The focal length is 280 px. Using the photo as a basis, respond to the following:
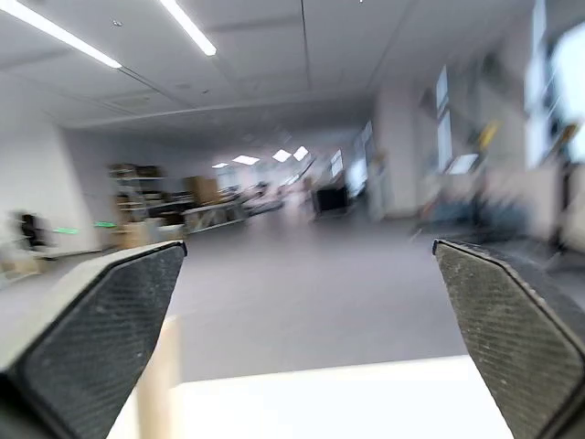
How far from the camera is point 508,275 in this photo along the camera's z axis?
0.069 meters

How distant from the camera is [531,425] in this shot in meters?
0.066

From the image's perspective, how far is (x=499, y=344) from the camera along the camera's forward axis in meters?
0.074

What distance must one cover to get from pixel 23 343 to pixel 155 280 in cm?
3.7

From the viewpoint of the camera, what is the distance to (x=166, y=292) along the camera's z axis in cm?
8.6

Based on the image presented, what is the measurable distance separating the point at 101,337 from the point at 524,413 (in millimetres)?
100

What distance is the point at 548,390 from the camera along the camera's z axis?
0.061 metres

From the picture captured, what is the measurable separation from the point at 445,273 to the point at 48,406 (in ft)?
0.350

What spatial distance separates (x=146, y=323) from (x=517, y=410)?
0.099 metres

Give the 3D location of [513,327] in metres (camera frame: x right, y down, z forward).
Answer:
(0.053, 0.024, 0.069)

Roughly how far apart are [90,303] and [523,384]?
100 mm

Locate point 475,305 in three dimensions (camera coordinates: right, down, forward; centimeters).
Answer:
(5.0, 2.1, 8.0)

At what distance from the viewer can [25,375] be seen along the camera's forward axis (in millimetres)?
42

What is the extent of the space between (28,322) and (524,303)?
3.98 inches

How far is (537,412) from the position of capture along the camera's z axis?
64 mm

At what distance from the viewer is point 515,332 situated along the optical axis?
0.069m

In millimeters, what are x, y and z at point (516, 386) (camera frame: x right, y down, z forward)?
(55, 39, 70)

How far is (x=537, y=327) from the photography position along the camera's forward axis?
6.3 centimetres
